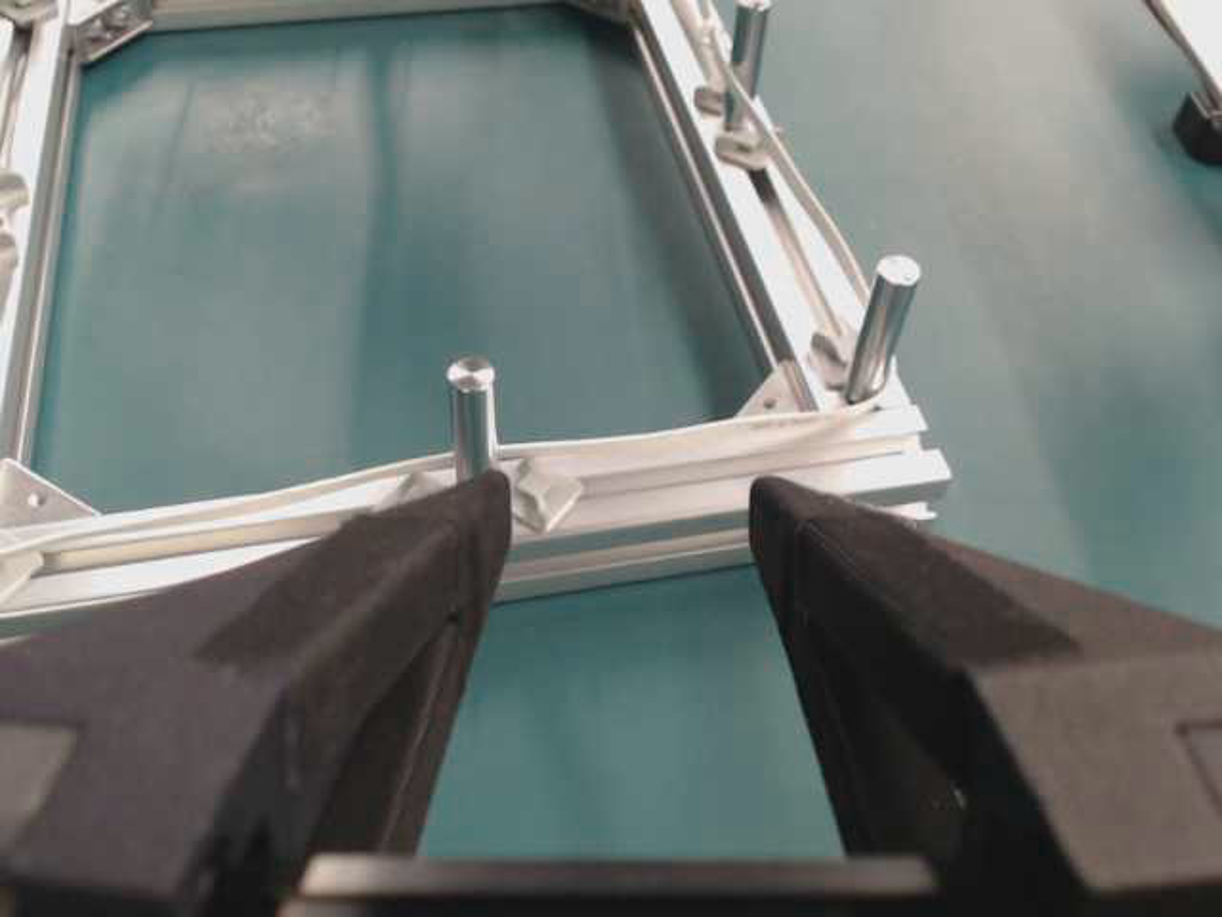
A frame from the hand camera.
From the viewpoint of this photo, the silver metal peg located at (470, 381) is 30 cm away.
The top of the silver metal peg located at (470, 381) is 8 cm above the table.
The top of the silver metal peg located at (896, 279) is 8 cm above the table.
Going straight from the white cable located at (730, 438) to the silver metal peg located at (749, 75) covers 16 cm.
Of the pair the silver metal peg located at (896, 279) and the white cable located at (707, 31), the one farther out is the white cable.
